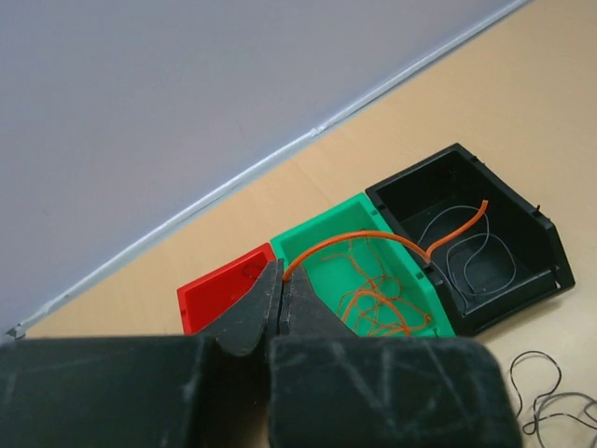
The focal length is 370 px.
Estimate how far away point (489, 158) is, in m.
0.48
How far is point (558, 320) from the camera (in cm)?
34.4
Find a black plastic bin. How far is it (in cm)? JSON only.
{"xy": [452, 177], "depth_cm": 43.0}
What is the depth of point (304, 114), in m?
0.61
